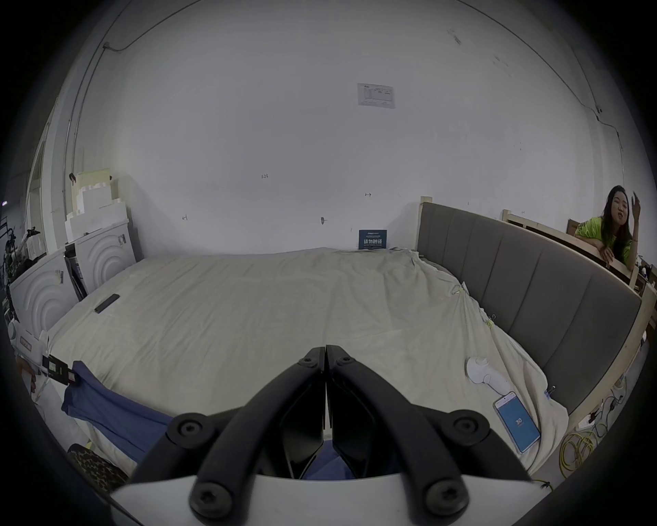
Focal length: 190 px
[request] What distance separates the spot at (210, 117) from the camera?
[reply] The spot at (210, 117) sits 87.3 centimetres from the camera.
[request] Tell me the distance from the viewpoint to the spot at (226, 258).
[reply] From the lens, the spot at (226, 258) is about 107.5 centimetres away.
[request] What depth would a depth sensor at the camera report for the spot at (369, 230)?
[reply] The spot at (369, 230) sits 118.9 centimetres from the camera.
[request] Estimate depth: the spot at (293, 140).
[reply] Measured from the camera, the spot at (293, 140) is 97.8 centimetres away.
